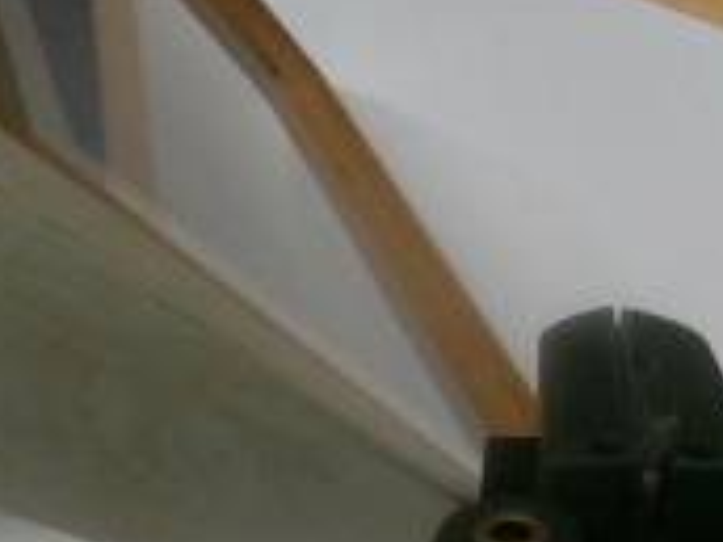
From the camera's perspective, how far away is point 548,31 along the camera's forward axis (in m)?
0.357

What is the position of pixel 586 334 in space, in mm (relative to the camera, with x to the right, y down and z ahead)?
(28, 8, 113)

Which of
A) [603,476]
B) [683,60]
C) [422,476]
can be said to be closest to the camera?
[603,476]

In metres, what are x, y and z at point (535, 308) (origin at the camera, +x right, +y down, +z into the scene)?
(0.051, 0.011, 0.260)

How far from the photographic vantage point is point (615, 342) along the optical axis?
10.8cm

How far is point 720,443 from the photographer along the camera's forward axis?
77 millimetres

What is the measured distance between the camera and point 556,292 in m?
0.263

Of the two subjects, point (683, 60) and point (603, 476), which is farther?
point (683, 60)

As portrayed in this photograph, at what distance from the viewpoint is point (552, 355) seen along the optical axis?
10.5 centimetres

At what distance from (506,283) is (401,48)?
0.133 metres

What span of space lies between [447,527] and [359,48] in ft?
1.030

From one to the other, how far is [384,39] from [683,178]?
13.8cm

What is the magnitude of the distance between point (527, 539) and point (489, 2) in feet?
1.108

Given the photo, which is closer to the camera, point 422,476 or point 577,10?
point 422,476

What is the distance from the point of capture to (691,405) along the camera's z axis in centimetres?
8.5

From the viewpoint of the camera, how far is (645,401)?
88mm

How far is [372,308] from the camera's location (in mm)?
272

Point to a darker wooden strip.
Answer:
[355,186]
